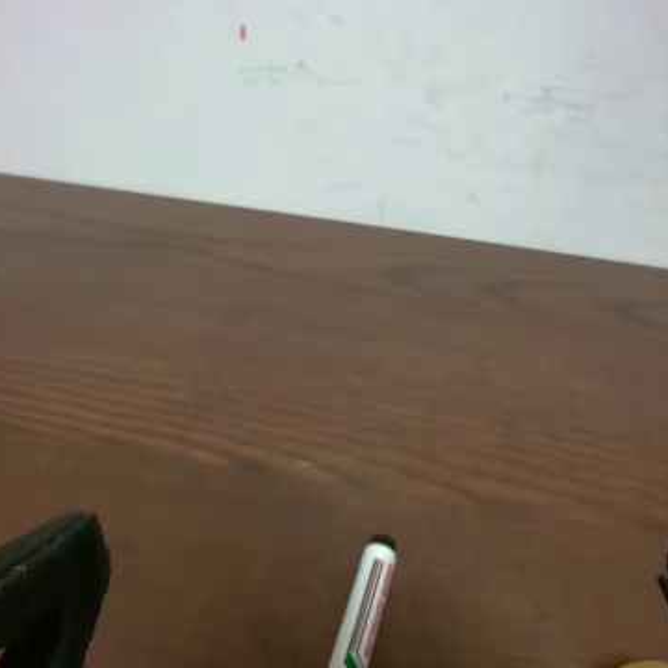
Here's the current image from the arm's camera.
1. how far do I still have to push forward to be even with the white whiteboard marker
About 12.7 centimeters.
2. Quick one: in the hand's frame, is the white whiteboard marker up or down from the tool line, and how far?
Down 13.7 centimeters.
